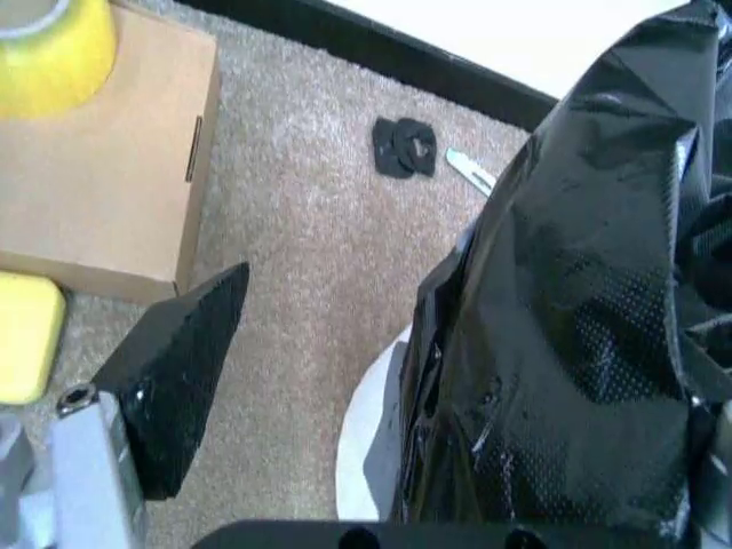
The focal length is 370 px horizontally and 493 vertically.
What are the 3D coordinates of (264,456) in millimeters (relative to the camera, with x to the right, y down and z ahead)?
(-87, 117, 324)

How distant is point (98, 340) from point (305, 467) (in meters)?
0.189

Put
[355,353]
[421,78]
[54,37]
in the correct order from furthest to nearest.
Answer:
[421,78] > [355,353] > [54,37]

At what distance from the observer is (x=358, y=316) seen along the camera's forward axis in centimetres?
38.5

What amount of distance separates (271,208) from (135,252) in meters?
0.136

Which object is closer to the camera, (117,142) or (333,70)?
(117,142)

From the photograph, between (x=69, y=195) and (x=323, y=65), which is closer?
(x=69, y=195)

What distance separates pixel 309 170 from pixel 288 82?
8.5cm

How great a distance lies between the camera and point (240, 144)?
385 millimetres

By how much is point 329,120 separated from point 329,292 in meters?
0.155

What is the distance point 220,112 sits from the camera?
0.385 meters

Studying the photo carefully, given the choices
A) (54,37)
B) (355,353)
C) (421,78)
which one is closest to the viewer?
(54,37)

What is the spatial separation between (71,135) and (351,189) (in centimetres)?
25.0

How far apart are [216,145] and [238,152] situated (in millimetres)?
21

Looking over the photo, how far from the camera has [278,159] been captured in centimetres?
39.5

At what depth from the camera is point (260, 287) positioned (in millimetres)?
358

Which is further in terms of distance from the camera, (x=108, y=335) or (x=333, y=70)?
(x=333, y=70)

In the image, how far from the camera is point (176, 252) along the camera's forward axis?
28.5cm

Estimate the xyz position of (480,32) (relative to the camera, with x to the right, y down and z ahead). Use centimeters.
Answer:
(13.8, -21.6, 43.3)

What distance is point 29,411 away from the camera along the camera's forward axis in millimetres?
269

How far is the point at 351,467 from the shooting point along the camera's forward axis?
338mm

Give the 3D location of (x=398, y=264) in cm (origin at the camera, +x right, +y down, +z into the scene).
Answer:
(3.9, -1.1, 41.4)

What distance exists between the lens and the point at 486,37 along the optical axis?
43.6 cm
